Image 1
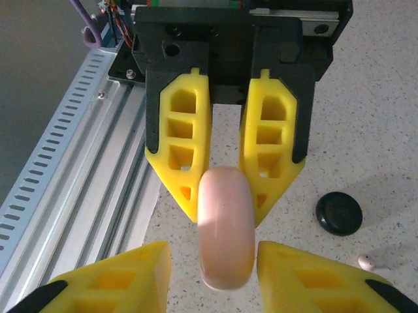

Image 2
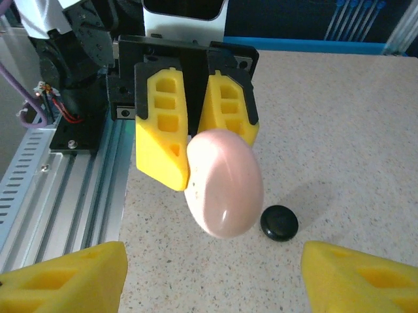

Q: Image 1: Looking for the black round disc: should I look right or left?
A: right
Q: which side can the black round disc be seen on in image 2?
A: right
